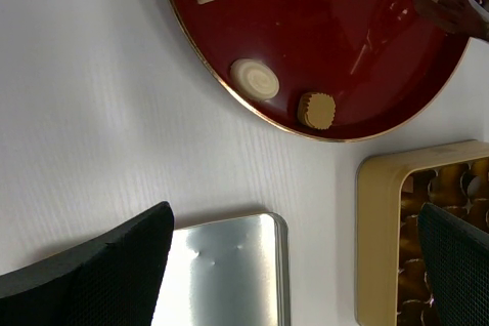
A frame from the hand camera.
1. Along the tool's pointing axis, how far past the tip is the cream swirl round at [254, 77]? Reply in plain English.
That'd be 15.1 centimeters.
2. Where is the red plate at [362, 47] left-right relative to the gripper fingers, and how far? Reply in plain English.
About 5.6 centimeters right, I think.
3. Distance from the jaw tips to the red plate at [362, 47] along the approach axis? Reply in plain English.
Something like 21.6 centimeters.
4. How far does the cream swirl round at [254, 77] sit to either side of the jaws? Reply in plain English.
3.1 centimeters left, approximately.
